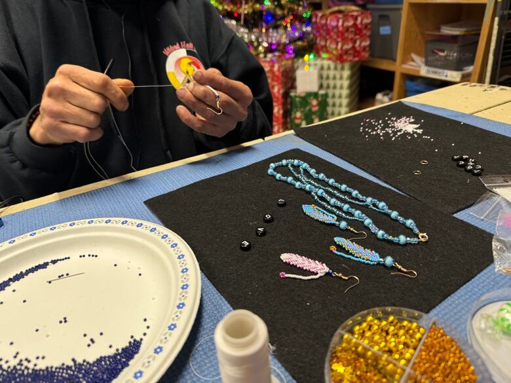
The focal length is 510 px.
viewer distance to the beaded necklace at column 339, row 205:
19.3 in
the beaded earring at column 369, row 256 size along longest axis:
2.9 in
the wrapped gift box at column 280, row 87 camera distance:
53.2 in
